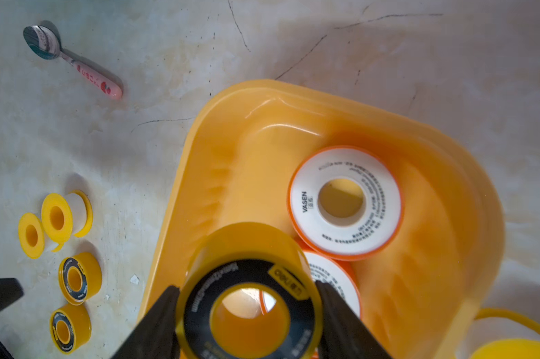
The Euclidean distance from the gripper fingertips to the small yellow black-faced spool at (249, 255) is 27 millimetres.
